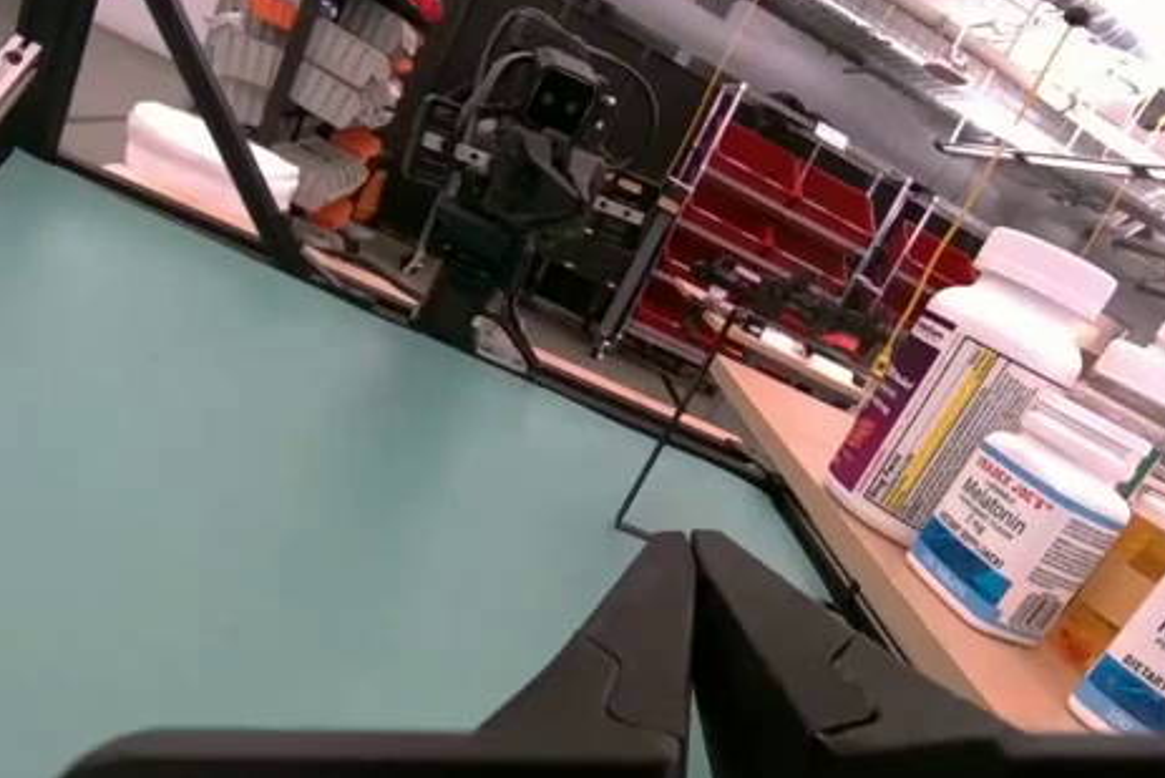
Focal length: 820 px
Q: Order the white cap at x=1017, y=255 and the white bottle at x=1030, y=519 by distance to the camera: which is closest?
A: The white bottle is nearer the lens.
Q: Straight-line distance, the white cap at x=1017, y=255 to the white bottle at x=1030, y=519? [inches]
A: I'd say 4.2 inches.
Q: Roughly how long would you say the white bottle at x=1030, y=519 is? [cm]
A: 8.0 centimeters end to end.
